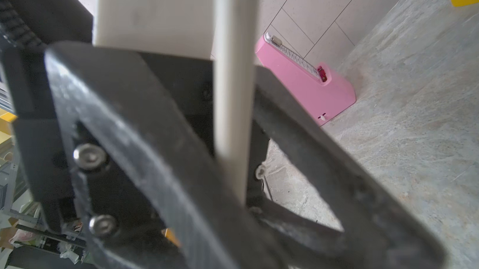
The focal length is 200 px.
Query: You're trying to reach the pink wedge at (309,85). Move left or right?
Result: Right, judging by the image.
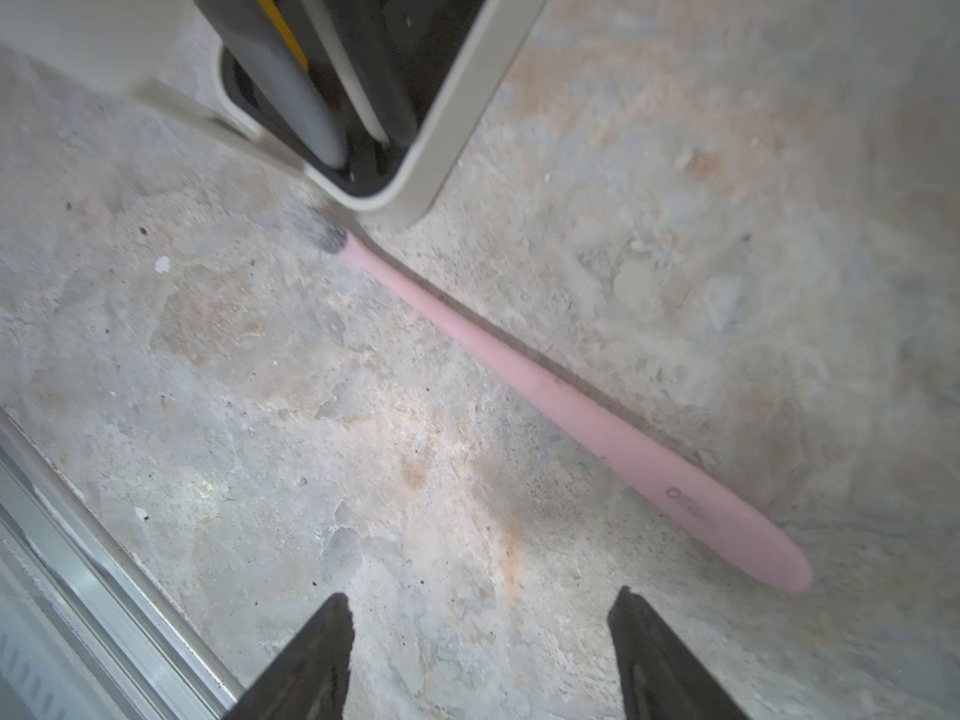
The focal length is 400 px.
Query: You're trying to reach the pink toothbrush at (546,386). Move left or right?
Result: Right, judging by the image.
